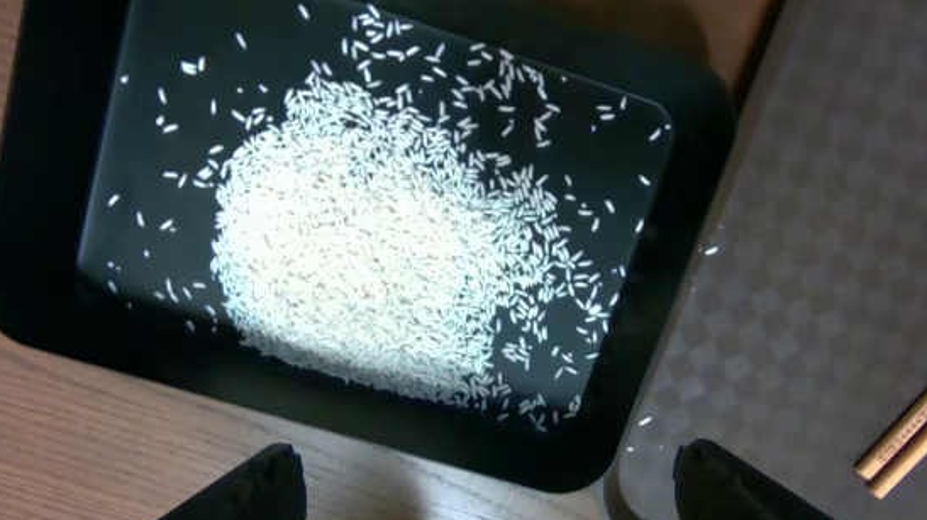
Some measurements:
[request] Are my fingertips within 0.44 m of the black tray at x=49, y=307?
[reply] Yep.
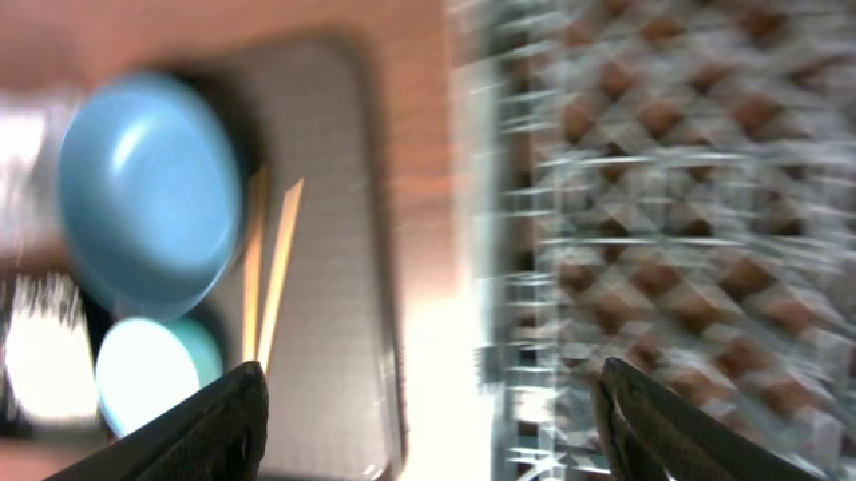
[request] Are my fingertips within 0.2 m of the blue dish at x=150, y=173?
[reply] Nope.
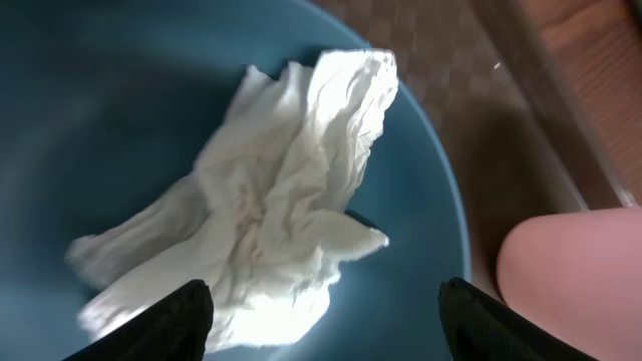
[request] Are my fingertips within 0.03 m of the white tissue at x=246, y=229?
[reply] Nope.
